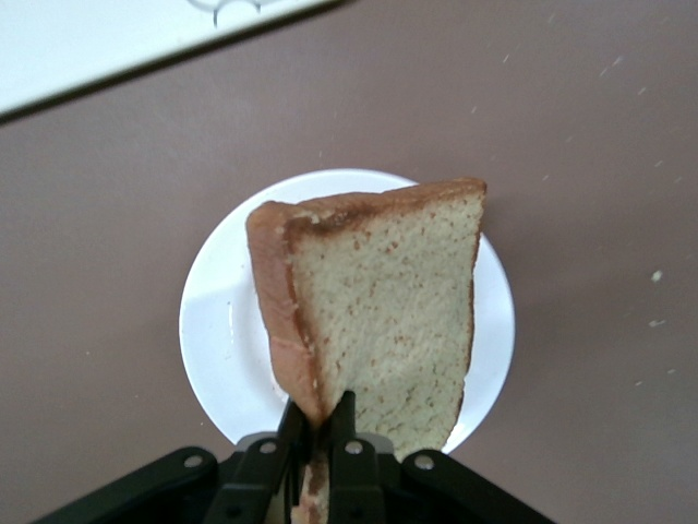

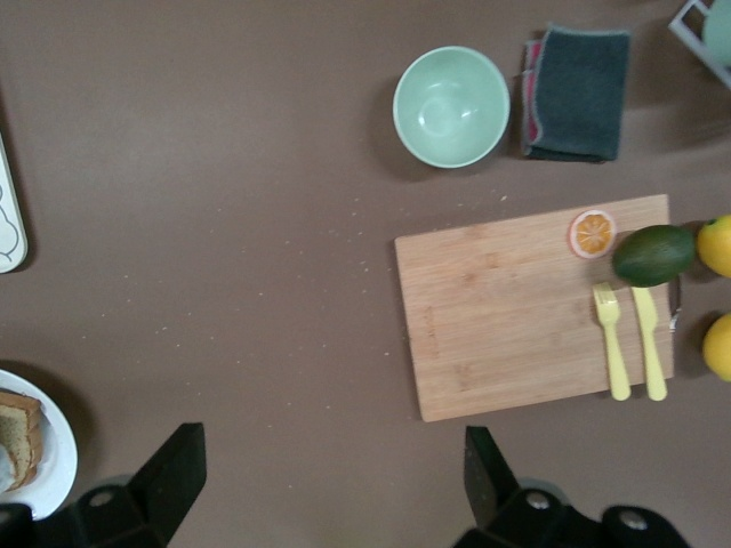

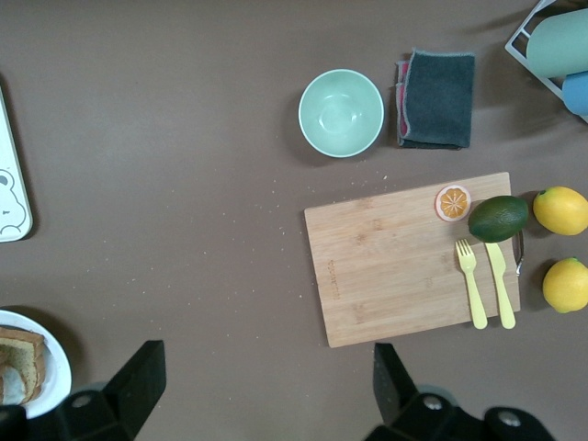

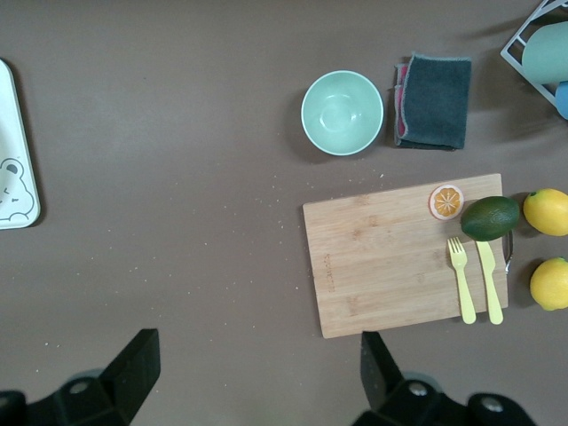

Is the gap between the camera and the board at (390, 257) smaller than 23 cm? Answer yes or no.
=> no
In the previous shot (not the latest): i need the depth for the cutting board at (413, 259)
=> roughly 57.0 cm
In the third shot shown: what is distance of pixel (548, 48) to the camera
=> roughly 46.0 cm
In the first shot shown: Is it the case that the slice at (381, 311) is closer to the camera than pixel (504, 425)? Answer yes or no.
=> yes
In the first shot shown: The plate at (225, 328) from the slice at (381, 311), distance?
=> roughly 16.9 cm
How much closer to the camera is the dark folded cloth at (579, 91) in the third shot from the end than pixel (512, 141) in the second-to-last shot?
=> 7.5 cm
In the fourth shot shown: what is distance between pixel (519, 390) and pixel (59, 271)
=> roughly 85.0 cm
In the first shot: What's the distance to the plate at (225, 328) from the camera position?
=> roughly 29.7 cm
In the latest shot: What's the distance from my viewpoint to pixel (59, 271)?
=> roughly 57.8 cm
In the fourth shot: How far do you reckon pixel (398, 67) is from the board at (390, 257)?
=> roughly 30.3 cm
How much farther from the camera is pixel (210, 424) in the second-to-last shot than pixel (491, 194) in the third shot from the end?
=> 10.1 cm
